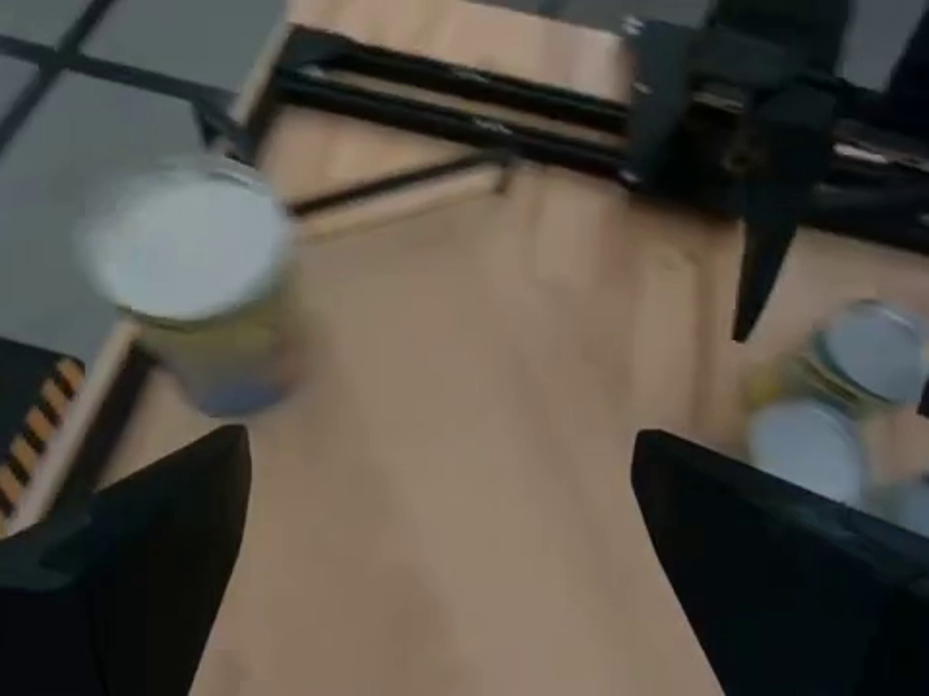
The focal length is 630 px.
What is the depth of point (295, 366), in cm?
27.5
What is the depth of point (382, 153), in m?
0.542
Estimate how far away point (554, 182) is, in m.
0.537
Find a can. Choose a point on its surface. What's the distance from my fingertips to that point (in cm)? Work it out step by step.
Where the fingertips would meet: at (457, 464), depth ≈ 11.0 cm
Can: at (186, 244), depth ≈ 21.0 cm
Ahead = object depth - fingertip depth = 21.0 - 11.0 = 10.0 cm
Right of the fingertips ≈ -8.1 cm
Down from the fingertips ≈ -5.6 cm
Total distance = sqrt(ahead^2 + right^2 + down^2) = sqrt(10.0^2 + (-8.1)^2 + (-5.6)^2) = 14.0 cm
